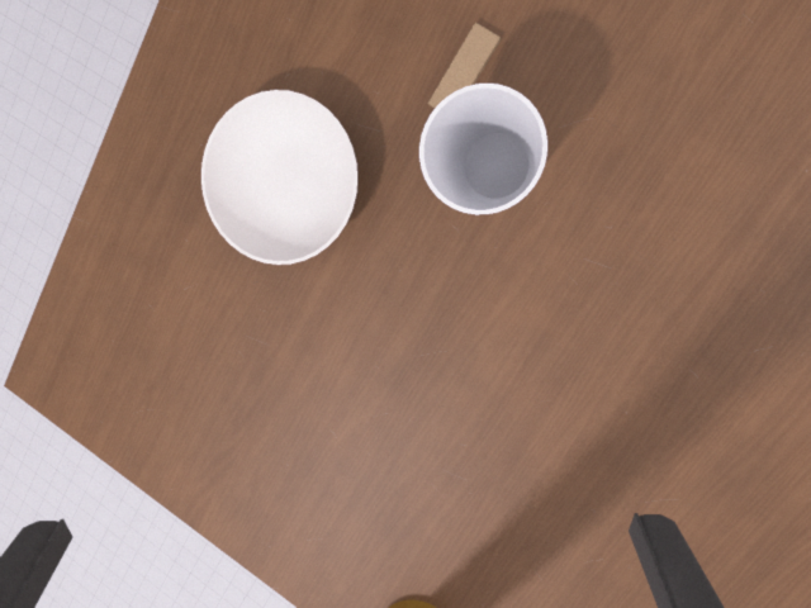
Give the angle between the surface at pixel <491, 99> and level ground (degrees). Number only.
83

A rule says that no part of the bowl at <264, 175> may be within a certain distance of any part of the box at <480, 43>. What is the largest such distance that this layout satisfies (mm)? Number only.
77

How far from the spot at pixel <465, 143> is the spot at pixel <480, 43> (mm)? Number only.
85

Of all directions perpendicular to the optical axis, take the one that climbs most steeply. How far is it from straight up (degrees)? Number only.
74

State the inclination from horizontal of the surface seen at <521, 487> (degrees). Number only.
0

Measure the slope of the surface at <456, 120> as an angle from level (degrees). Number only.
83

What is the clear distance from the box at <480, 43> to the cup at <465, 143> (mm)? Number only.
25

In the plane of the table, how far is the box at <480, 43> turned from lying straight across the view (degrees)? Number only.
58

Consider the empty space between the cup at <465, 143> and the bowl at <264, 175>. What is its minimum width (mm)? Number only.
79

